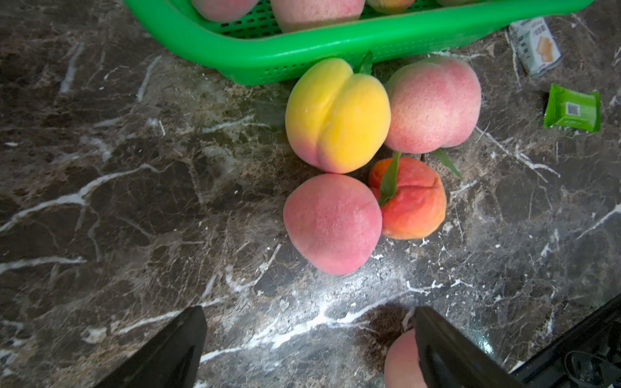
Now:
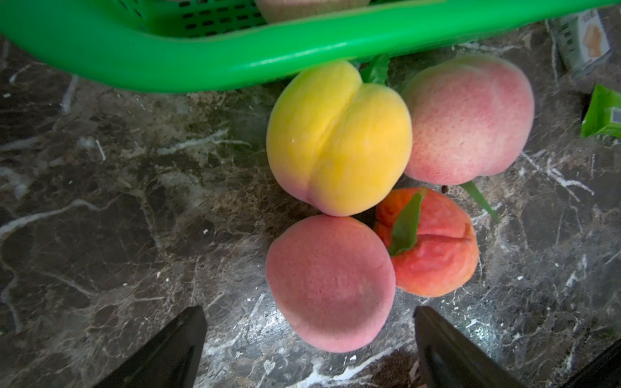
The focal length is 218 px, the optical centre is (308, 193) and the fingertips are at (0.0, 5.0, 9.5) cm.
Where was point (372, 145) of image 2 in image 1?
[360, 113]
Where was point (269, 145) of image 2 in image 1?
[287, 118]
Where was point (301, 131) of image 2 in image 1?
[311, 103]
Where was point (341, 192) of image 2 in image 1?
[340, 149]
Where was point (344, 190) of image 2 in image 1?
[342, 148]
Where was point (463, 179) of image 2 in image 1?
[432, 145]
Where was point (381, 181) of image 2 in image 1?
[368, 141]
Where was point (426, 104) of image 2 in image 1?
[401, 90]
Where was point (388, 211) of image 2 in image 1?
[377, 175]
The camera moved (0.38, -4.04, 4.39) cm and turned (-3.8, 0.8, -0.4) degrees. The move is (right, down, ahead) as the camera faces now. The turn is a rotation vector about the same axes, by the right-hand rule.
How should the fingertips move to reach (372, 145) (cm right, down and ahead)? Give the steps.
In image 1: (360, 113)
Lens distortion: small
Without the rotation = (360, 113) rotated by (3.8, -0.8, 0.4) degrees = (359, 97)
Shift in y = 97 − 145 = -48 px
Pixels from centre = 97 − 193 = -96 px
Depth = (focal length × move down − pixels from centre × move ahead) ÷ shift = (218 × (-4.04) − (-96) × 4.39) ÷ (-48) = (-880.72 − (-421.44)) ÷ (-48) = -459.28 ÷ (-48) = 9.6 cm
Right of the camera = (x − centre x) × depth ÷ focal length = (372 − 308) × 9.6 ÷ 218 = 2.8 cm
Down from the camera = (y − centre y) × depth ÷ focal length = (145 − 193) × 9.6 ÷ 218 = -2.1 cm
Offset = (right, down, depth) − fingertips = (2.8, -2.1, 9.6) − (0.0, 5.0, 9.5) = (2.8, -7.1, 0.1) cm
Between the fingers? no
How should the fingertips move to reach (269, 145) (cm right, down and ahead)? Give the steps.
In image 1: (287, 118)
Lens distortion: small, but non-square pixels can throw off triangulation
Depth ≈ 12.1 cm
Right of the camera ≈ -2.1 cm
Down from the camera ≈ -2.5 cm
Offset = (right, down, depth) − fingertips = (-2.1, -2.5, 12.1) − (0.0, 5.0, 9.5) = (-2.1, -7.5, 2.6) cm
Between the fingers? no
